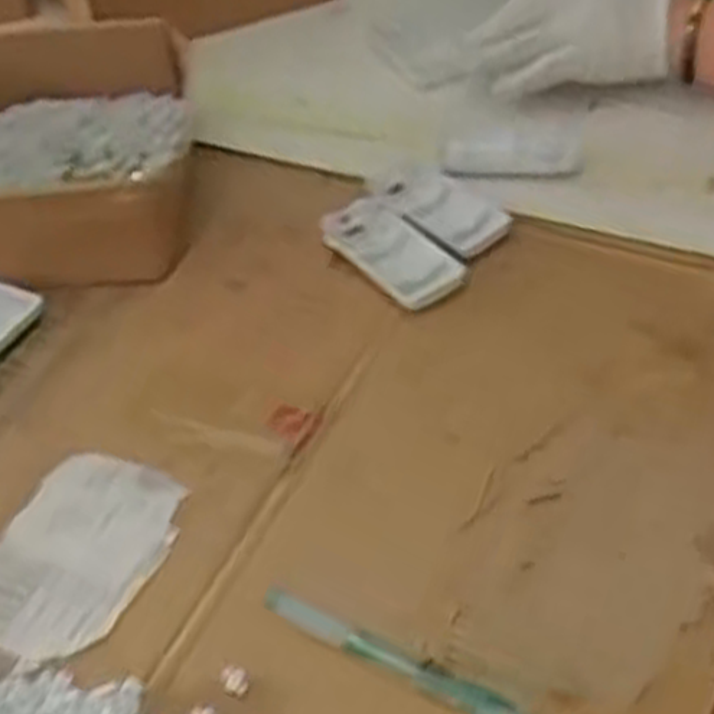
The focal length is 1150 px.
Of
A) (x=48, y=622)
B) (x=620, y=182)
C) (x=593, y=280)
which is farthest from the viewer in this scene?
(x=620, y=182)

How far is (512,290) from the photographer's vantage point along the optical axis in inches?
26.15

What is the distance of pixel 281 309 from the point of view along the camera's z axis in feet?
2.18

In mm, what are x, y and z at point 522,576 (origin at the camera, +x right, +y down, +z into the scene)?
(79, 104, 539)

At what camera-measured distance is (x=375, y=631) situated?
517 mm

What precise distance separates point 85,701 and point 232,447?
0.15 meters

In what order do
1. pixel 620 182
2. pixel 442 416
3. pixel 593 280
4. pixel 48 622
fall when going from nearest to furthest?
pixel 48 622
pixel 442 416
pixel 593 280
pixel 620 182

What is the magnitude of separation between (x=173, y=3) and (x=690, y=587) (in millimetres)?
629

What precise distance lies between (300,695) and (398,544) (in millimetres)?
89

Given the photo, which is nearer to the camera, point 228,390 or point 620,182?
point 228,390

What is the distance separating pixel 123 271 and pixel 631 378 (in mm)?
296

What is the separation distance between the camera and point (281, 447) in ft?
1.94

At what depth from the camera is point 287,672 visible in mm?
501

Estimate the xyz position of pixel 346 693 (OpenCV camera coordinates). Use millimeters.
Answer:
(-4, 146, 494)

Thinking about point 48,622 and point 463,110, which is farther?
point 463,110

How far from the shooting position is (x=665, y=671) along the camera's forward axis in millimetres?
498

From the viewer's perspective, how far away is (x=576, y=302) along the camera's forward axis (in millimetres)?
669

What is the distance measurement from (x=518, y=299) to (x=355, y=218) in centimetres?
11.7

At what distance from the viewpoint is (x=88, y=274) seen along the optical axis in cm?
67.4

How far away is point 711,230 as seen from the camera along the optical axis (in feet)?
2.34

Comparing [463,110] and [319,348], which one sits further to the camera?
[463,110]

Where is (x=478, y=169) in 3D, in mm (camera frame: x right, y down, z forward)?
(78, -120, 737)

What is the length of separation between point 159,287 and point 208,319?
4.1 cm
